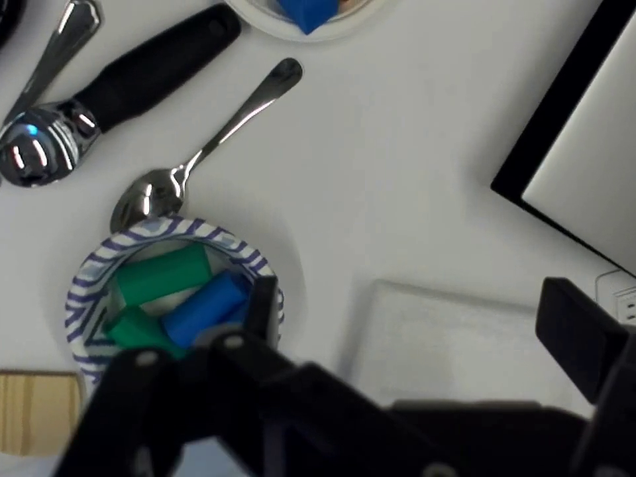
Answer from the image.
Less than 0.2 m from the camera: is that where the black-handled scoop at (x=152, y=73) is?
no

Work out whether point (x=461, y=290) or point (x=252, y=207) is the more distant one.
point (x=461, y=290)

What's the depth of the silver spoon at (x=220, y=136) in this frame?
0.359 m

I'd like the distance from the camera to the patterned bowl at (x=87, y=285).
0.323 m

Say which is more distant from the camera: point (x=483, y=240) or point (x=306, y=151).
point (x=483, y=240)

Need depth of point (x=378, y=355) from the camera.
0.419 m

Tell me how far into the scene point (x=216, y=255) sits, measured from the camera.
0.365 m

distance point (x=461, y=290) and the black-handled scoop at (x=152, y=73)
0.312 m

